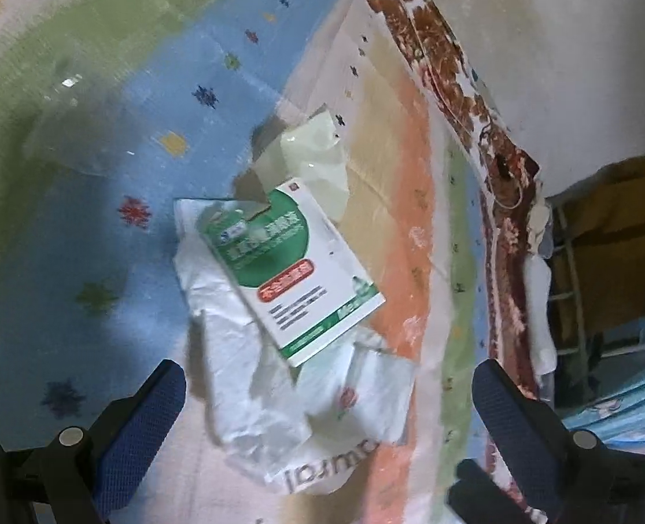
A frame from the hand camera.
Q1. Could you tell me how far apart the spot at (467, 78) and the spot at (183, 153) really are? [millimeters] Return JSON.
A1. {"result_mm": 927}

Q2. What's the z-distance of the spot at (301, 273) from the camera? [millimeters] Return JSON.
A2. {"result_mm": 212}

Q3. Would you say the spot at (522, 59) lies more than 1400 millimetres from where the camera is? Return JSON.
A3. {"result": false}

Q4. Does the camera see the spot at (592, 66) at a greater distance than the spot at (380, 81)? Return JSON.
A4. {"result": true}

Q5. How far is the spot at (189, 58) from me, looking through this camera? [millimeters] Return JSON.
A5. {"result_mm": 247}

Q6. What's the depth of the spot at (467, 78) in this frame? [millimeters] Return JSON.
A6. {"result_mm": 861}

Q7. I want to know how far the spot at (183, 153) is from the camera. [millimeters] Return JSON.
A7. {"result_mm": 232}

